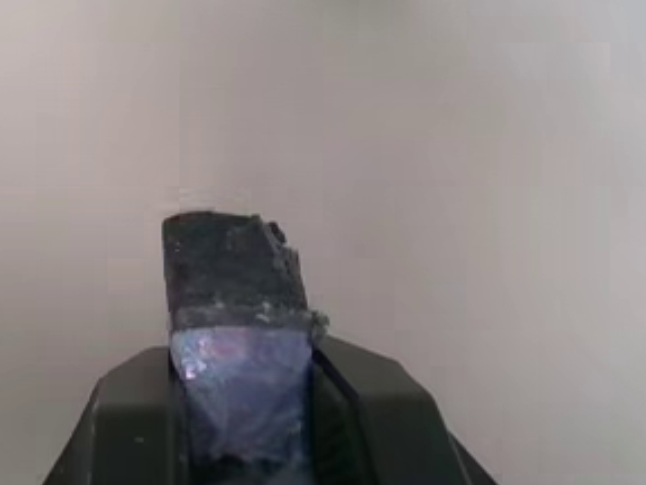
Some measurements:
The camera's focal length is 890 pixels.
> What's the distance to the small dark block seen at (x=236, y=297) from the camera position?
89 mm
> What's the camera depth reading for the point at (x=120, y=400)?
75 mm
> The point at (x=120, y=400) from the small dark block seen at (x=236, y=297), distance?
19 mm
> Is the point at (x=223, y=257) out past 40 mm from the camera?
Yes
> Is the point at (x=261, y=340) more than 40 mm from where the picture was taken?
Yes
